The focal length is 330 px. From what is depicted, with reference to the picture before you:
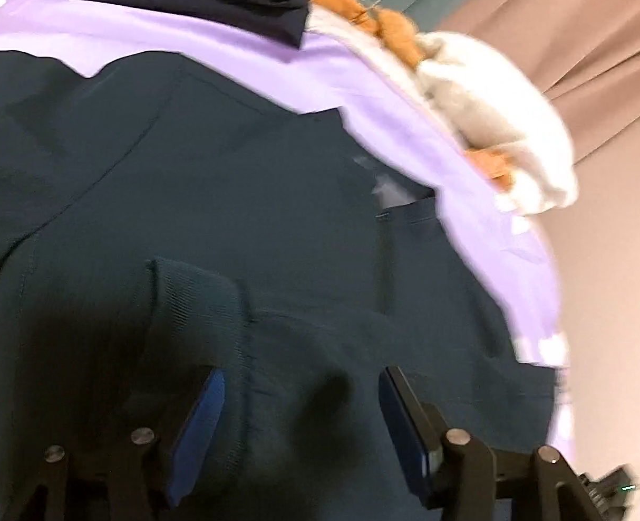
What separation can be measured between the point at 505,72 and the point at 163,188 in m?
0.620

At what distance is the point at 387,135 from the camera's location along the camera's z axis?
1.275 ft

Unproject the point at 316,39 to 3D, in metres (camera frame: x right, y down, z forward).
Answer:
(-0.001, -0.261, 0.317)

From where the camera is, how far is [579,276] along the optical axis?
908mm

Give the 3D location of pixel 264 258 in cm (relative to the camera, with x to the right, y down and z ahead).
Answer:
(-2.9, -0.1, 17.0)

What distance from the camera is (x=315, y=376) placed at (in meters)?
0.146

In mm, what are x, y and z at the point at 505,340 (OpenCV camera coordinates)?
(212, 85, 315)

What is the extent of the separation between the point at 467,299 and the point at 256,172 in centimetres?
23.9

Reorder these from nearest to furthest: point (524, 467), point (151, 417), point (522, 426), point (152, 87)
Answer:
point (524, 467), point (151, 417), point (152, 87), point (522, 426)

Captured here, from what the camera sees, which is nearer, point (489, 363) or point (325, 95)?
point (489, 363)

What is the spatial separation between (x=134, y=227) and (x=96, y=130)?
0.063 m

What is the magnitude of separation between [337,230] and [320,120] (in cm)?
12.0

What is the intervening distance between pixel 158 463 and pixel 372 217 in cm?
23.6

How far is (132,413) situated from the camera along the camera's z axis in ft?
0.291

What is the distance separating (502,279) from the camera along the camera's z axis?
46.7cm

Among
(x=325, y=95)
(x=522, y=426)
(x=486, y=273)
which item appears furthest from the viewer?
(x=486, y=273)

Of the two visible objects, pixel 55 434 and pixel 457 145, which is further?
pixel 457 145

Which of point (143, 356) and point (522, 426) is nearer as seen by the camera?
point (143, 356)

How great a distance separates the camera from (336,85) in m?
0.347

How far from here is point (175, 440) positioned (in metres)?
0.064

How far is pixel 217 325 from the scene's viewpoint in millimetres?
129

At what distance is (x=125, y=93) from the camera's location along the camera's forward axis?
0.486 ft

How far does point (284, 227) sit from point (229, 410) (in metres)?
0.110
